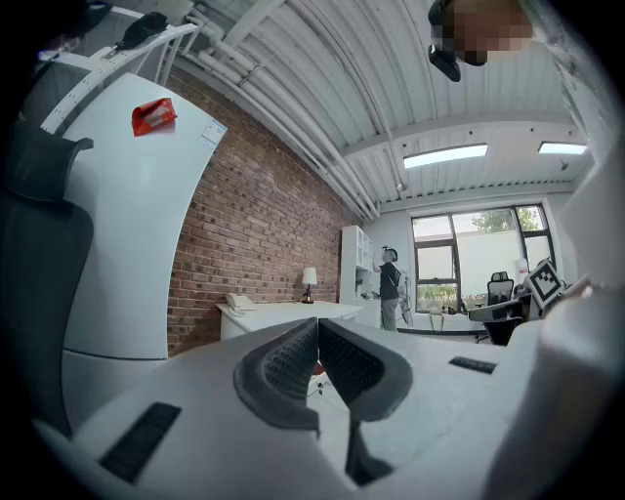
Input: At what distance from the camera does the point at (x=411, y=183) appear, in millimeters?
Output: ~2472 millimeters
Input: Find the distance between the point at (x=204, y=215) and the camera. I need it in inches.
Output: ~34.2 inches
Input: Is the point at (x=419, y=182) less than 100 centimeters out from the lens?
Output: No
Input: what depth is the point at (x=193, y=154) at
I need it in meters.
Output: ~0.352 meters
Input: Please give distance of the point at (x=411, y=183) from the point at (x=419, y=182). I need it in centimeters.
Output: ~15.9 centimeters
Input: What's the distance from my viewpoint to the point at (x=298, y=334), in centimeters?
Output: ~8.6 centimeters
